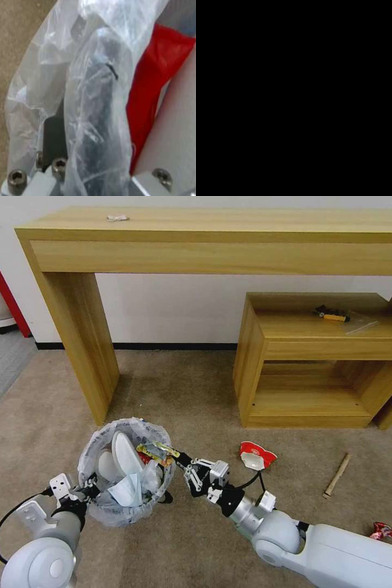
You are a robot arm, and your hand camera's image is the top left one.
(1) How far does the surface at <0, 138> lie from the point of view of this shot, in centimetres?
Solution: Estimated at 39.8 cm.
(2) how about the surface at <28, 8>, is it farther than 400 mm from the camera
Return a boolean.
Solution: true
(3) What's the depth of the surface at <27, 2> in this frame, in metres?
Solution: Roughly 0.575 m.
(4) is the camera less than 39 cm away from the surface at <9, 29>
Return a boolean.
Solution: false
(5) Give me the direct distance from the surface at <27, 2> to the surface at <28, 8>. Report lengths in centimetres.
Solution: Roughly 1.5 cm.
